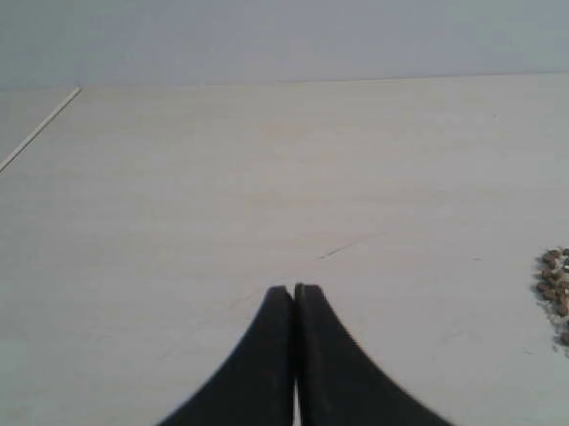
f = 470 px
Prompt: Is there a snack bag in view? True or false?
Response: False.

Prompt: Estimate the distance between the camera and pixel x=117, y=251. Roughly is fine. Answer in a sentence.
Response: Pixel x=117, y=251 sits about 0.41 m away.

Prompt: I'm wondering how far pixel x=437, y=296 is from pixel x=171, y=356. Roughly is fine. Tell me briefly.
Response: Roughly 0.19 m.

Prompt: Am I right that the beans is closer to the camera than pixel x=488, y=5, or not? True or false?
Response: True.

